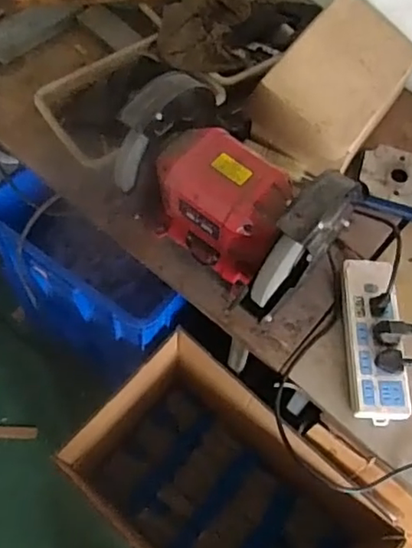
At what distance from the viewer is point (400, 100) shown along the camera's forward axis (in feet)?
3.650

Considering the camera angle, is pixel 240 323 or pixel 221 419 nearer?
pixel 240 323

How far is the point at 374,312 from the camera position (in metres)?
0.884

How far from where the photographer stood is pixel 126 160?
80.9 centimetres

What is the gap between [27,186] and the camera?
3.748 ft

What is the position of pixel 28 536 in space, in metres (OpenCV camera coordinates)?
(-0.427, 0.629, 1.440)

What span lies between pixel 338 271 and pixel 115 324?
443 millimetres

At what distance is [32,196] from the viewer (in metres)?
1.149

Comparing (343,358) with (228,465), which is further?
(228,465)

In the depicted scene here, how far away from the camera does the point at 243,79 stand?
40.36 inches

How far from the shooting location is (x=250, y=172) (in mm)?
770

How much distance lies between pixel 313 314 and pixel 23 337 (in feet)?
3.352

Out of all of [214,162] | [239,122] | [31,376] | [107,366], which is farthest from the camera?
[31,376]

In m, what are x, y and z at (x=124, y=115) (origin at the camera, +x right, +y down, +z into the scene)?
(-0.110, -0.215, 0.757)

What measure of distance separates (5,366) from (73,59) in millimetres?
906

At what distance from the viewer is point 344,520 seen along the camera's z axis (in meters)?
1.326

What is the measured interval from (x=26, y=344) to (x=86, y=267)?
536 mm

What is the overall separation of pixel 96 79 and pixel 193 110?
0.289 m

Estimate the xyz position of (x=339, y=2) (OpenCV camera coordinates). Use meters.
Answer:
(0.243, -0.494, 1.002)

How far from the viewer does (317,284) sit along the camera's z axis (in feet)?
3.004

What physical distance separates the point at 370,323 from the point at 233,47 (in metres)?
0.606

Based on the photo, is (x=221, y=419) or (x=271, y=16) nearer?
(x=271, y=16)

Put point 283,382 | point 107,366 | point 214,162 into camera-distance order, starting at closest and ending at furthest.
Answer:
point 214,162 < point 283,382 < point 107,366
